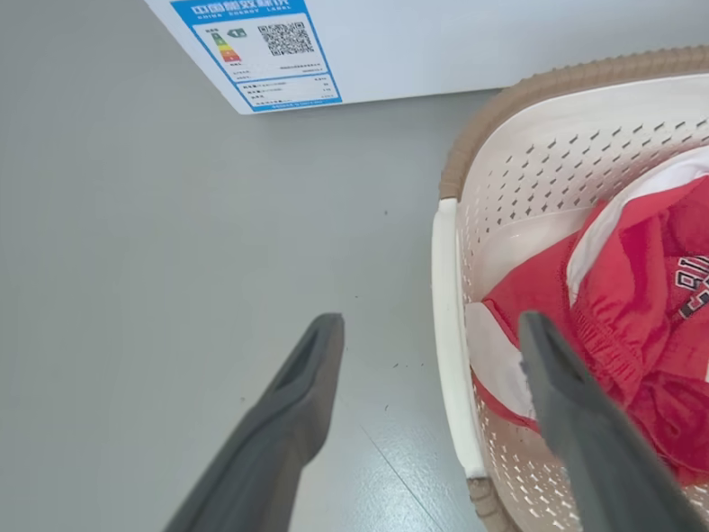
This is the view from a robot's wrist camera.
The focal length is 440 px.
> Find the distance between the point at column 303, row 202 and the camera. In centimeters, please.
37.0cm
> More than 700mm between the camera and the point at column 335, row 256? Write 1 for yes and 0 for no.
0
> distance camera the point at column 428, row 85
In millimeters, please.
345mm
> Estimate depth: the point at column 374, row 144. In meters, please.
0.367m
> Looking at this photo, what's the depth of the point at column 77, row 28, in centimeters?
45.4cm
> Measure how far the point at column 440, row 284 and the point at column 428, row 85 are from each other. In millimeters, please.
214mm
